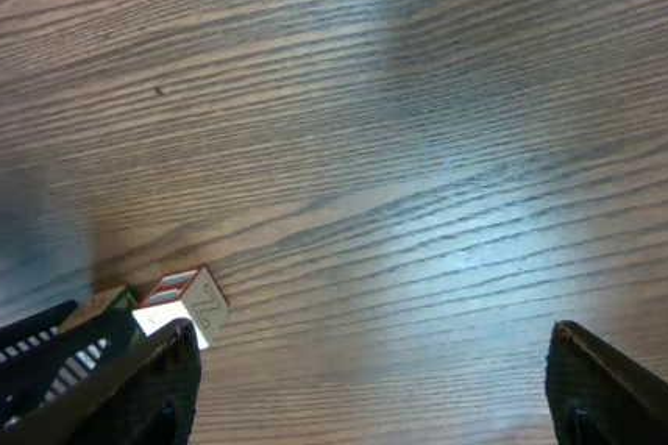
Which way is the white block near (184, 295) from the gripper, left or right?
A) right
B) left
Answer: B
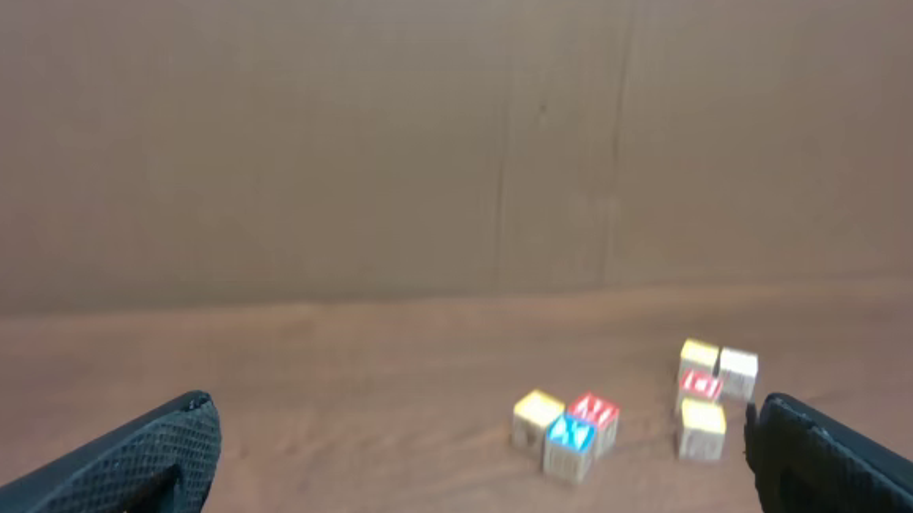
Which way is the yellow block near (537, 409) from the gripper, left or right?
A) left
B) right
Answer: B
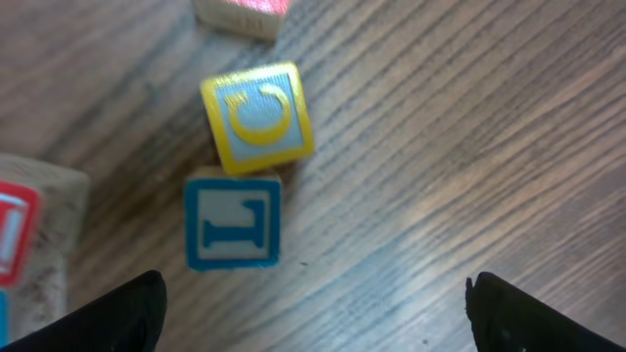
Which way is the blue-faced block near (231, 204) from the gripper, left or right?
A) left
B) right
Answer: A
